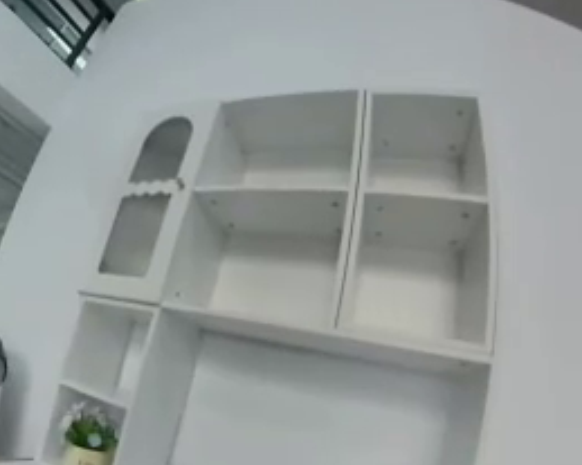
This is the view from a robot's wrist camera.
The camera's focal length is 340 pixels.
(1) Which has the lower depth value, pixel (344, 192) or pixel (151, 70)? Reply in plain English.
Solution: Of the two, pixel (344, 192) and pixel (151, 70), the one nearest the camera is pixel (344, 192).
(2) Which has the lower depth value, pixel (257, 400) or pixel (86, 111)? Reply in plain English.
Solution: Of the two, pixel (257, 400) and pixel (86, 111), the one nearest the camera is pixel (257, 400).
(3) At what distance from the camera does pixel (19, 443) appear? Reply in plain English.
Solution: Along the camera's viewing axis, pixel (19, 443) is 86.1 cm out.
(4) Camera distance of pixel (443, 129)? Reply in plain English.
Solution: From where the picture was taken, pixel (443, 129) is about 94.9 cm away.
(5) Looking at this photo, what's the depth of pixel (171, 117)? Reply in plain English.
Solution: Pixel (171, 117) sits 103.1 cm from the camera.
